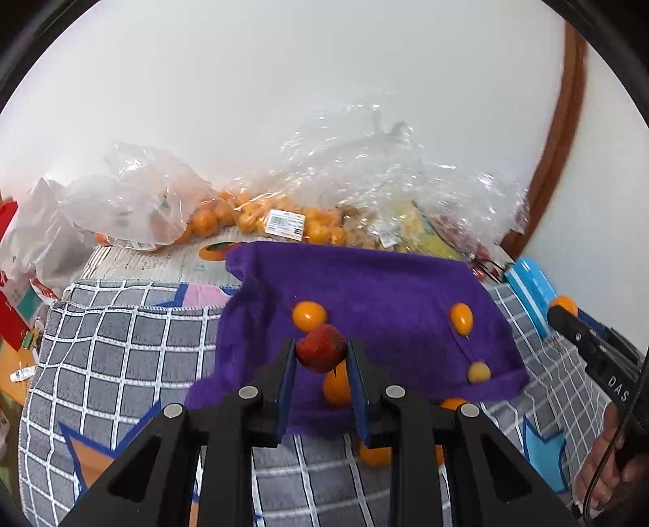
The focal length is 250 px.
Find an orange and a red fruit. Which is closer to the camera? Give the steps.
Orange: pixel (336, 390), depth ≈ 18.0 cm
Red fruit: pixel (321, 350), depth ≈ 10.6 cm
Depths: 10.6 < 18.0
Closer to the camera: red fruit
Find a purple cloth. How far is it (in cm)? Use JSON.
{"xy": [390, 300], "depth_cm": 30.6}
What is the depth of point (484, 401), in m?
0.217
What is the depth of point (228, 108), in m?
0.293
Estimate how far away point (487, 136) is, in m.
0.371
